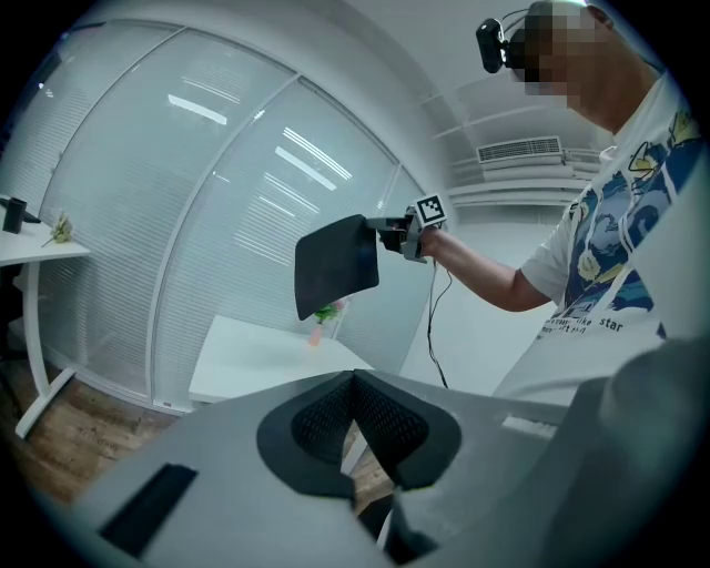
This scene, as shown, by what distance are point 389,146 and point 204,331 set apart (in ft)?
6.545

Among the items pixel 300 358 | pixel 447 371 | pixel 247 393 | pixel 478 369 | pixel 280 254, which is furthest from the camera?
pixel 447 371

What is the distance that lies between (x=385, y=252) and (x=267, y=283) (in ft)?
3.214

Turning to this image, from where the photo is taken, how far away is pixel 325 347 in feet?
3.236

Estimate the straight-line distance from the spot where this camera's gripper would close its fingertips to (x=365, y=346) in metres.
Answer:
1.448

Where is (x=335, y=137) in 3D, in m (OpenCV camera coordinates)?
(-0.148, -1.098, 1.011)

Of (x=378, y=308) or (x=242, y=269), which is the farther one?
(x=378, y=308)

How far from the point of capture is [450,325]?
1902mm

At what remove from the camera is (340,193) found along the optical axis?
1.110 meters

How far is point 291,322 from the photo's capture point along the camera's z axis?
101.7 cm

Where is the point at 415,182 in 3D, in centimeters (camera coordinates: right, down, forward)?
(64.0, -108.4, 157.6)

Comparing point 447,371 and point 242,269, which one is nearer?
point 242,269

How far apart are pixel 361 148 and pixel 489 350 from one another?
2400mm

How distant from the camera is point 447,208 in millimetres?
2048

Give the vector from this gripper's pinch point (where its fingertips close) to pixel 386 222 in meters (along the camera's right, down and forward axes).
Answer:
(0.061, -0.190, 0.246)

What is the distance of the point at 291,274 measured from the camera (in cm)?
98.9

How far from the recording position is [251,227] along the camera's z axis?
0.815 meters

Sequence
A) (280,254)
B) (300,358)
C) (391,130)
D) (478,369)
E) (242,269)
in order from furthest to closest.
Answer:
(478,369) → (391,130) → (280,254) → (242,269) → (300,358)

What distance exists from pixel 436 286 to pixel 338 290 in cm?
197.2

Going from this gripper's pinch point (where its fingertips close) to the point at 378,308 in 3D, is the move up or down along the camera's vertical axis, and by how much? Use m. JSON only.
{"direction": "down", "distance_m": 0.175}

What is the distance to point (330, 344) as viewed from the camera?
108.5cm

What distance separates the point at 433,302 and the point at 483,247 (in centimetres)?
106.0

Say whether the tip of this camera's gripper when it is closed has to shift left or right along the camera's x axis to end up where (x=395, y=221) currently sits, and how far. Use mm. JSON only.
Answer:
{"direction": "right", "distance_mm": 81}

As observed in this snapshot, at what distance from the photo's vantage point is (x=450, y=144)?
6.019 feet

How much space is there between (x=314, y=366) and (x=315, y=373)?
2.42 inches

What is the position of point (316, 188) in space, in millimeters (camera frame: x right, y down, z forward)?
(-256, -634, 1005)

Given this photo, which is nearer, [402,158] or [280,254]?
[280,254]
